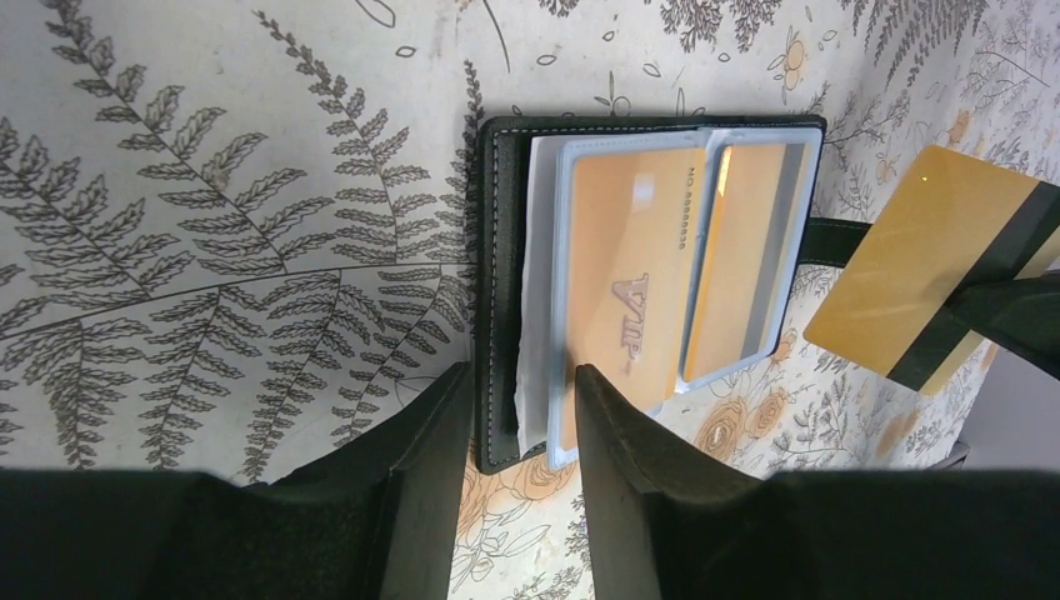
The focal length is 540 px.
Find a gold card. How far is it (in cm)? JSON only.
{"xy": [961, 231], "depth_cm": 18.4}
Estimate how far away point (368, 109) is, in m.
0.113
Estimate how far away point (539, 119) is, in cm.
13.2
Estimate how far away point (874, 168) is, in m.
0.256
